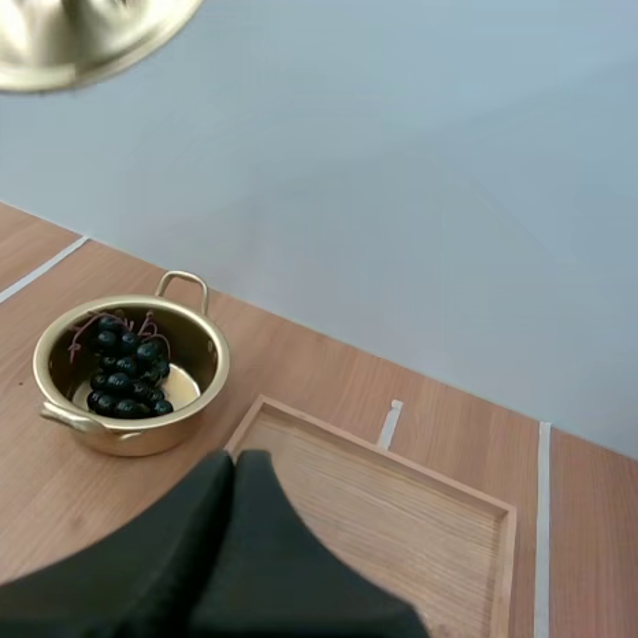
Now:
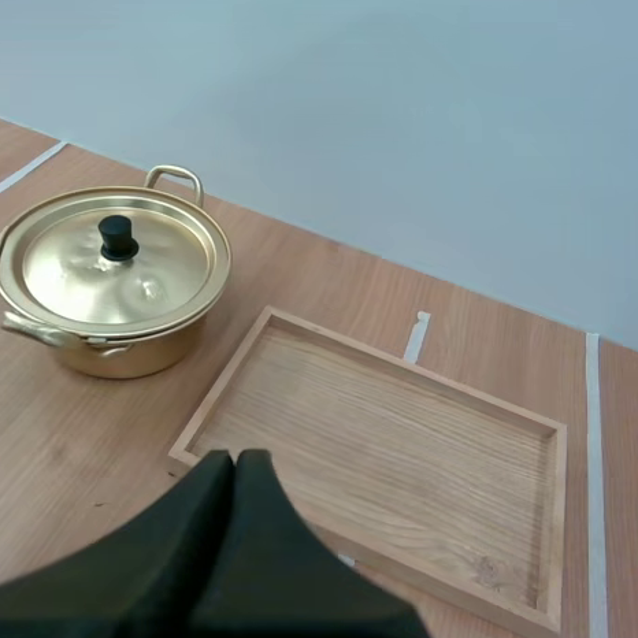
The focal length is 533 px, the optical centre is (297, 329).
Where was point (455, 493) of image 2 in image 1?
[418, 567]
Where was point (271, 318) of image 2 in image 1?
[263, 405]
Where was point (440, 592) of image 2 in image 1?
out of view
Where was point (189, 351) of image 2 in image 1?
[191, 432]
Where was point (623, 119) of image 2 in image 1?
[557, 252]
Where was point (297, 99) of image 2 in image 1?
[292, 218]
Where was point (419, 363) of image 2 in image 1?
[391, 448]
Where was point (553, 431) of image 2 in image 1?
[505, 513]
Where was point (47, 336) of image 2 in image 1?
[76, 423]
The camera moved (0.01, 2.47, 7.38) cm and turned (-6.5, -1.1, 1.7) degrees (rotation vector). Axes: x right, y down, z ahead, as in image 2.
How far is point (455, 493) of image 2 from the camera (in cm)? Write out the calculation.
Same point in image 1: (418, 567)
Lens distortion: small
Corrected for the turn = (418, 567) rotated by (6.5, 1.1, -1.7) degrees = (429, 495)
Shift in x = 429 - 455 = -26 px
Pixels from centre = 429 - 297 = 132 px
Depth = (focal length × move right - pixels from centre × move ahead) / shift = (533 × 0.01 - 132 × 7.38) / (-26) = (5.33 - 974.16) / (-26) = -968.83 / (-26) = 37.3 cm
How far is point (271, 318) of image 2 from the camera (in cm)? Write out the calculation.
Same point in image 1: (263, 405)
Lens distortion: small
Corrected for the turn = (263, 405) rotated by (6.5, 1.1, -1.7) degrees = (275, 345)
Shift in y = 345 - 318 = 27 px
Pixels from centre = 345 - 329 = 16 px
Depth = (focal length × move down - pixels from centre × move ahead) / shift = (533 × 2.47 - 16 × 7.38) / 27 = (1316.51 - 118.08) / 27 = 1198.43 / 27 = 44.4 cm
